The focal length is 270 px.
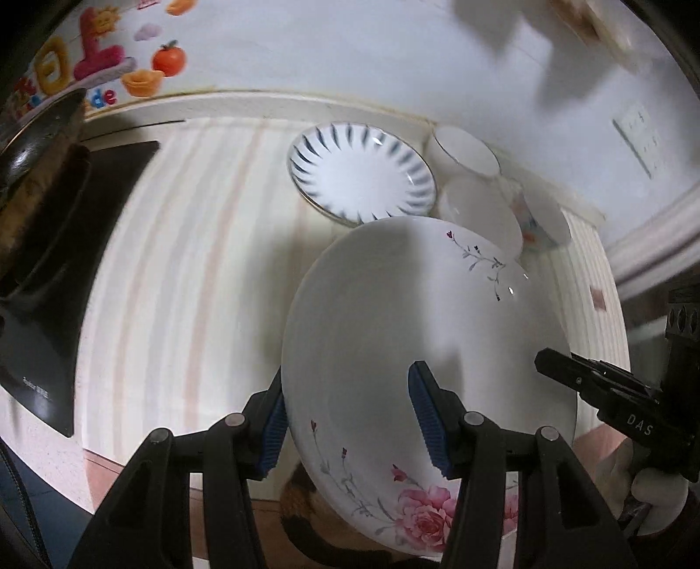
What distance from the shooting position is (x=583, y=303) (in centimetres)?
38.4

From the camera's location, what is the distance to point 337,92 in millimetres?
316

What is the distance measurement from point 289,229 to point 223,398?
0.625 feet

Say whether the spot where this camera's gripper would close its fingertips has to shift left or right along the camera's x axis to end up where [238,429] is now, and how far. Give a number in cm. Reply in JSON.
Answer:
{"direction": "left", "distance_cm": 3.4}

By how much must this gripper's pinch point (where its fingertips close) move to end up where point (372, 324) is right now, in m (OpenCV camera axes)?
(0.011, -0.020, 0.016)

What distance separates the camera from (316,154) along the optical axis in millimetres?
329

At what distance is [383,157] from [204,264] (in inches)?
11.46

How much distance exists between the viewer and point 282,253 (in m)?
0.277

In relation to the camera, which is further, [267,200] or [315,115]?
[315,115]

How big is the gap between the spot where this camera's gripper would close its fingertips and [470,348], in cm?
8.7

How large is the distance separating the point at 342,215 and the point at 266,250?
0.099m

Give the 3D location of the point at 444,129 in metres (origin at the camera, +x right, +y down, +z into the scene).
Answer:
(0.140, -0.255, 0.335)

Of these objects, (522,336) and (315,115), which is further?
(315,115)

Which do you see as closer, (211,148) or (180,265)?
(180,265)

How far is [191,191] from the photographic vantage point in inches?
10.92

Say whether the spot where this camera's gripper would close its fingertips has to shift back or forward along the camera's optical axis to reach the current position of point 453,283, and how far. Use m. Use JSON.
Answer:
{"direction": "forward", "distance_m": 0.040}

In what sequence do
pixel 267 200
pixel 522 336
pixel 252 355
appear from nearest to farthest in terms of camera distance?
pixel 522 336 < pixel 252 355 < pixel 267 200

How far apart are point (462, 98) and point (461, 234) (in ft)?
1.005

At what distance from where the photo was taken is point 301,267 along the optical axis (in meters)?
0.277

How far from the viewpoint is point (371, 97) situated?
1.061 ft

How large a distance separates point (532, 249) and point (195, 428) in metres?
0.506

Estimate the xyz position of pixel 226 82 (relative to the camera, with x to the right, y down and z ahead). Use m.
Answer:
(-0.191, -0.324, 0.276)

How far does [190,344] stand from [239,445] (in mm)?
199

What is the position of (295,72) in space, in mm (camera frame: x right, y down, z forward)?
(-83, -321, 277)

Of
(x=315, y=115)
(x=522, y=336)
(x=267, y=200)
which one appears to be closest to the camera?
(x=522, y=336)

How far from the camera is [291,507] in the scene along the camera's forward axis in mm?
191

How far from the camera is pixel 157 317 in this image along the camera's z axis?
222 mm
